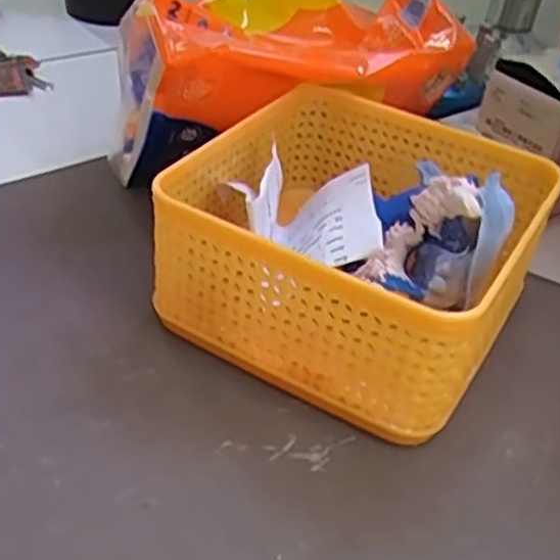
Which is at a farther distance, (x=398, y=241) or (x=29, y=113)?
(x=29, y=113)

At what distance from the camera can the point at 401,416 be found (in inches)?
10.31

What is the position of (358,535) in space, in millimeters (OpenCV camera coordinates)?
(25, 83, 239)

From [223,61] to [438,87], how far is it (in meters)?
0.123

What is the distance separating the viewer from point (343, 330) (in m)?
0.254

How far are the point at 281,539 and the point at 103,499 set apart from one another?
5.9 cm

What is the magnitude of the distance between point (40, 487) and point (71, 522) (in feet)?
0.057

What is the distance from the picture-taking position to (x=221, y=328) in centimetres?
28.6

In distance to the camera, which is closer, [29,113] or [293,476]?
[293,476]

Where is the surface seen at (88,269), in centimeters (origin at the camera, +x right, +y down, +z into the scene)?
(-8.8, -0.5, 33.8)

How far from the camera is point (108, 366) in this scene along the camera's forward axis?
288 mm

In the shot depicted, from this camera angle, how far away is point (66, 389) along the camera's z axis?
275 mm

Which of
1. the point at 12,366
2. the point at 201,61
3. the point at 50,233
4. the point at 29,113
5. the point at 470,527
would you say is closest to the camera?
the point at 470,527

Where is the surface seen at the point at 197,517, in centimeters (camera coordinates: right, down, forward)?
(-2.6, 7.6, 23.5)

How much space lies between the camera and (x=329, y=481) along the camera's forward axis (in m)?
0.255

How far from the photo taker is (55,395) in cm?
27.0

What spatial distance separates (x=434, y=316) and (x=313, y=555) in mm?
84

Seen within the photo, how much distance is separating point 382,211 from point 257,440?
0.369 ft

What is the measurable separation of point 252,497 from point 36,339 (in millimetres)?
114

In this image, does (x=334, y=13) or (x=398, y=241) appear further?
(x=334, y=13)

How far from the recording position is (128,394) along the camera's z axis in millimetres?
276

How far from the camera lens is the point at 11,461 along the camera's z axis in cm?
24.6

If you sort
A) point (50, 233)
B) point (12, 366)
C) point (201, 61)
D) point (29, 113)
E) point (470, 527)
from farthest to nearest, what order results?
point (29, 113)
point (50, 233)
point (201, 61)
point (12, 366)
point (470, 527)
